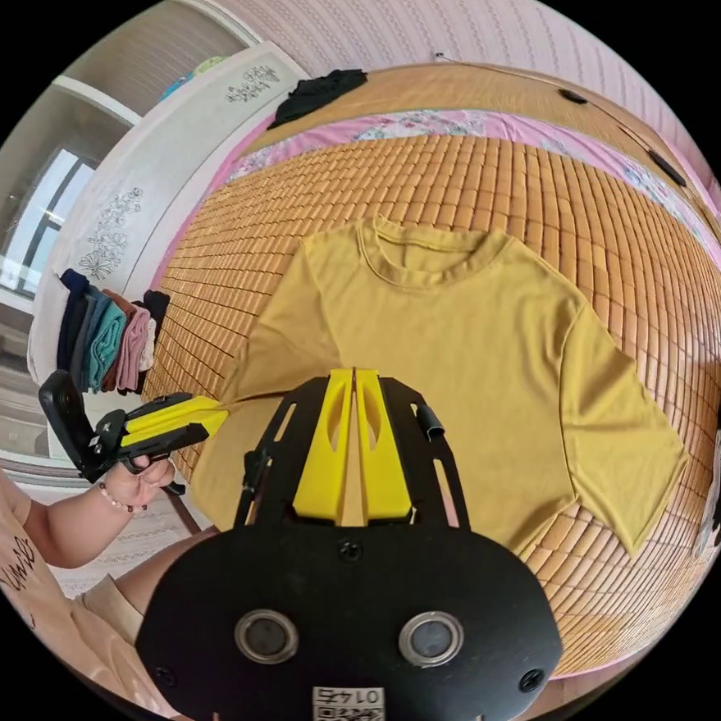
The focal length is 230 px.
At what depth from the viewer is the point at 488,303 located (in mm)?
215

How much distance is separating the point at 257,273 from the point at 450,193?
1.098 ft

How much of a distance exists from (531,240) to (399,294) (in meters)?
0.178

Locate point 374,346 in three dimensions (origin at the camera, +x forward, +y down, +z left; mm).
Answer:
(252, -16, -15)

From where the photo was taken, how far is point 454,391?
20.9 centimetres

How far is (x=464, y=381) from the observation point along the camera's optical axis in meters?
0.207

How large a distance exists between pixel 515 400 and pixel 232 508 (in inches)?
15.69

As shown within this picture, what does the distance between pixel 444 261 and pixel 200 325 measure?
45.9 centimetres

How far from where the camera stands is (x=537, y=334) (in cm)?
18.8

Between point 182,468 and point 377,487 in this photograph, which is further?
point 182,468

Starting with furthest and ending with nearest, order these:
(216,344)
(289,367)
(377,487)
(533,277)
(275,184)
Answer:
(275,184) > (216,344) > (289,367) > (533,277) > (377,487)

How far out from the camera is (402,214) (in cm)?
28.5

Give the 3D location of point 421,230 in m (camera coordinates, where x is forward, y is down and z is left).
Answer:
(0.259, -0.164, -0.077)

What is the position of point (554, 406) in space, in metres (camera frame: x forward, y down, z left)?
(0.168, 0.040, -0.181)

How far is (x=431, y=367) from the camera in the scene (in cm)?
22.3

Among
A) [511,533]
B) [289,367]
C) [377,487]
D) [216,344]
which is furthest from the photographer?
[216,344]

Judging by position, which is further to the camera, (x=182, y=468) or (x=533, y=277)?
(x=182, y=468)

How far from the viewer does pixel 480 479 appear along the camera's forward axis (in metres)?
0.178

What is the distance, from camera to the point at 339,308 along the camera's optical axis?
28.2 cm

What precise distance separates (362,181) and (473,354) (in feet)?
1.139

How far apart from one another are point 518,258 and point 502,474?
8.59 inches

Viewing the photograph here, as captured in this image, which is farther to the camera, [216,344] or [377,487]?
[216,344]

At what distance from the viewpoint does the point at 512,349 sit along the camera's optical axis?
0.642 ft
